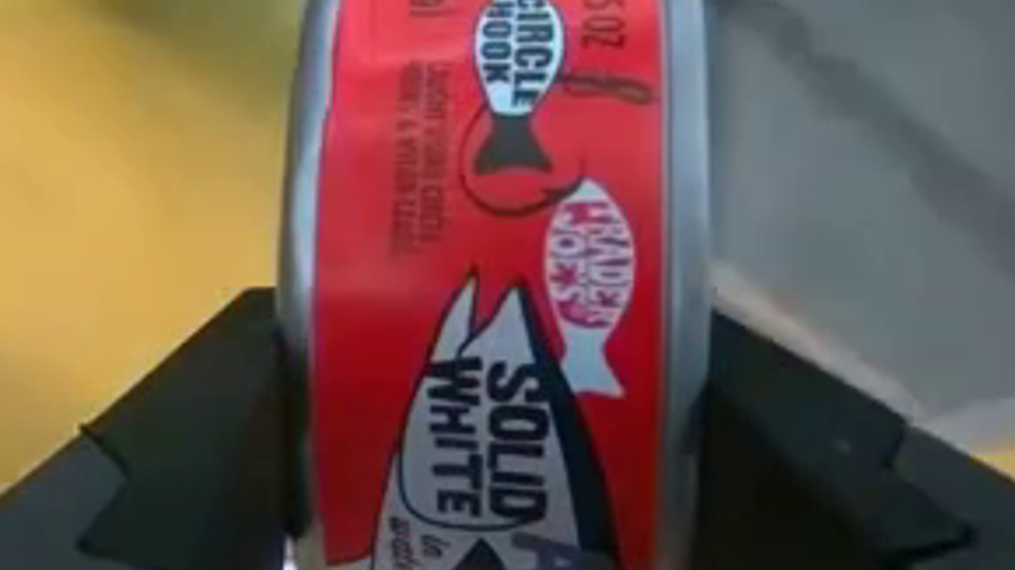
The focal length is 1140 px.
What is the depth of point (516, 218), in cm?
8.8
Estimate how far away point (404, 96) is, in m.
0.093
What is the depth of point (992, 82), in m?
2.901
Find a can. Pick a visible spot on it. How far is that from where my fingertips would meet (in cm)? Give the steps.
Where the fingertips would meet: at (466, 341), depth: about 11.0 cm
Can: at (498, 187), depth: about 8.9 cm
Ahead = object depth - fingertip depth = 8.9 - 11.0 = -2.1 cm
Right of the fingertips: about 0.1 cm
Down from the fingertips: about -1.6 cm
Distance = sqrt(ahead^2 + right^2 + down^2) = sqrt((-2.1)^2 + 0.1^2 + (-1.6)^2) = 2.6 cm
